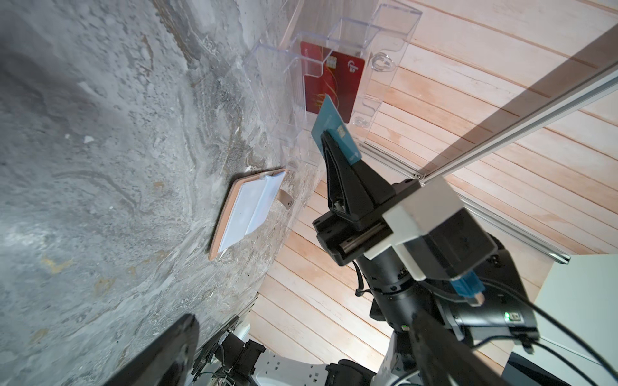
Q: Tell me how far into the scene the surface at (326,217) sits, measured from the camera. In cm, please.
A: 22.0 centimeters
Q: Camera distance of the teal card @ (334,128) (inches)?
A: 7.6 inches
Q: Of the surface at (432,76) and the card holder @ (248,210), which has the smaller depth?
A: The card holder @ (248,210)
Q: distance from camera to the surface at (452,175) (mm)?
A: 790 millimeters
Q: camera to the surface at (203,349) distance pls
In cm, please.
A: 50.4 centimeters
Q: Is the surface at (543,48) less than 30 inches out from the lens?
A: Yep
